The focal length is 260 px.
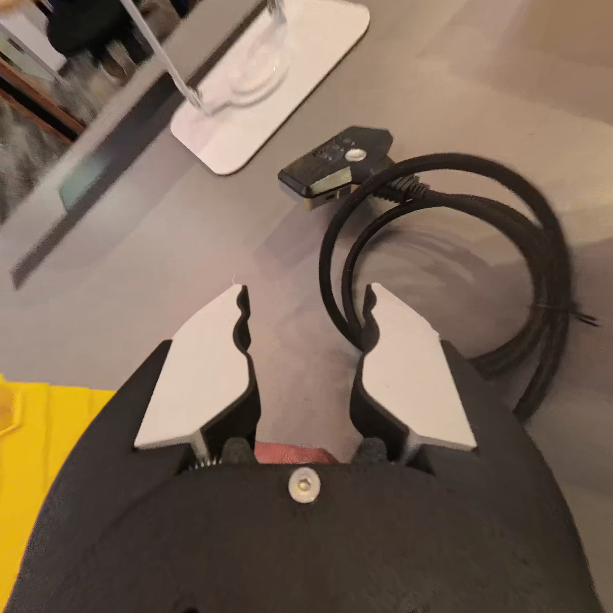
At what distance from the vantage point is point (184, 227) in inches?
11.09

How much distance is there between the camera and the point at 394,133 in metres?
0.217

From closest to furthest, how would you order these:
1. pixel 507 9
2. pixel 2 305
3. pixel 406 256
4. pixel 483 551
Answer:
pixel 483 551 < pixel 406 256 < pixel 507 9 < pixel 2 305

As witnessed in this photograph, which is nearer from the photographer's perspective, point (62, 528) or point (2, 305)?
point (62, 528)

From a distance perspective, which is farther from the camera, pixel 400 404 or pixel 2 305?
pixel 2 305

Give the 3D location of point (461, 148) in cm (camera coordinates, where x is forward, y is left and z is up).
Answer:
(19.2, -11.6, 11.8)

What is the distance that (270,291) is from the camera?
220 millimetres

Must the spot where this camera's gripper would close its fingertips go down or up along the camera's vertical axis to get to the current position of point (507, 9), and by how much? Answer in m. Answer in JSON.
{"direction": "up", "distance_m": 0.231}

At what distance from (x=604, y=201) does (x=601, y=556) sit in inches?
7.24

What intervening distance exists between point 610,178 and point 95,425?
0.272 meters

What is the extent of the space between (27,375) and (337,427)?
0.386 m

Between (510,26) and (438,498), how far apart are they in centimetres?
33.2

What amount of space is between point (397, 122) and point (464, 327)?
0.180 meters

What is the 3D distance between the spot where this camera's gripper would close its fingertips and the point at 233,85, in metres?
0.300

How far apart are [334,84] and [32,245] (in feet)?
1.607

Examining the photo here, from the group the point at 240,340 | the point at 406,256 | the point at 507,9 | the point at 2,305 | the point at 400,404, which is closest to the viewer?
the point at 400,404

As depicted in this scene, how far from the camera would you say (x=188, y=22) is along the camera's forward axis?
40.5 centimetres

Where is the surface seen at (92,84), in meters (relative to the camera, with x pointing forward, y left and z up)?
(2.257, 1.876, 1.949)

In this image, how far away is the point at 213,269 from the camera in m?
0.250

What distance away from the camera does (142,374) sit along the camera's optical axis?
7.7cm

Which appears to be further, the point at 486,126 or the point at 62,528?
the point at 486,126

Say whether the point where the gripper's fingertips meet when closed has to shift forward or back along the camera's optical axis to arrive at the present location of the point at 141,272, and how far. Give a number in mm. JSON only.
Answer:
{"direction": "forward", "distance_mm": 145}

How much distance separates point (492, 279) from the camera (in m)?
0.163

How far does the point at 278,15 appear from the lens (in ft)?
0.964

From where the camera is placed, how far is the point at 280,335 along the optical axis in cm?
20.6

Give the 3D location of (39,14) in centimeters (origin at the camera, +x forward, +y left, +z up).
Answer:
(253.6, 263.0, 288.2)

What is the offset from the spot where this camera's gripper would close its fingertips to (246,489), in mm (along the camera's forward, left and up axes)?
(-94, 12, -45)
